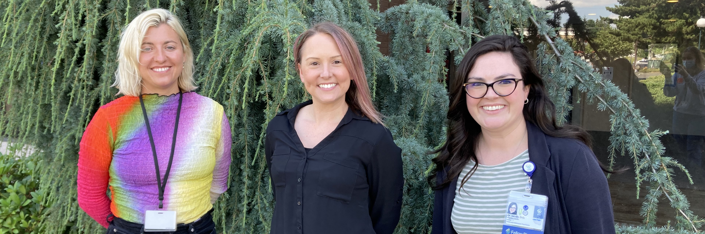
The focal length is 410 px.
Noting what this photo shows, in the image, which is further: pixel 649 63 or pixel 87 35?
pixel 649 63

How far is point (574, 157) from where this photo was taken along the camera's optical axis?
53.4 inches

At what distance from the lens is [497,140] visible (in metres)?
1.53

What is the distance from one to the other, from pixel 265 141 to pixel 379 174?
0.54 m

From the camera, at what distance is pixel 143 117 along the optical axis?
65.9 inches

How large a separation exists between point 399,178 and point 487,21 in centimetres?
112

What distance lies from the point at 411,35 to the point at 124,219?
68.5 inches

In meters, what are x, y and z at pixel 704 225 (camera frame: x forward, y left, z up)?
(2.43, -2.08, -0.64)

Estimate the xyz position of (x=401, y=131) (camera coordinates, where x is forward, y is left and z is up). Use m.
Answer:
(2.33, -0.28, -0.08)

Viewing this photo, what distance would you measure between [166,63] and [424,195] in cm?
133

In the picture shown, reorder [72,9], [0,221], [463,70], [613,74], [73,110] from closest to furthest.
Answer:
[463,70]
[72,9]
[73,110]
[0,221]
[613,74]

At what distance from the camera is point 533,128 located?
1509mm

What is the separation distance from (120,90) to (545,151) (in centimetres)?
166

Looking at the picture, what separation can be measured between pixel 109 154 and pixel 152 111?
23cm

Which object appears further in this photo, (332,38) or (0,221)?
(0,221)

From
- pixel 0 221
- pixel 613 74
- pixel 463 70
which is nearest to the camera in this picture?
pixel 463 70

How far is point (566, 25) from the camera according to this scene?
381 centimetres

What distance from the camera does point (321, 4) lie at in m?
2.20

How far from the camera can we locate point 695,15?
4258 mm

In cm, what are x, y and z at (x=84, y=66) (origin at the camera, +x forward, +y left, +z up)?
(219, 142, 27)

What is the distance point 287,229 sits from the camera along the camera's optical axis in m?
1.54

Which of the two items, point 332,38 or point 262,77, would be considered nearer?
point 332,38

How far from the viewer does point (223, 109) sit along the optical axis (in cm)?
187
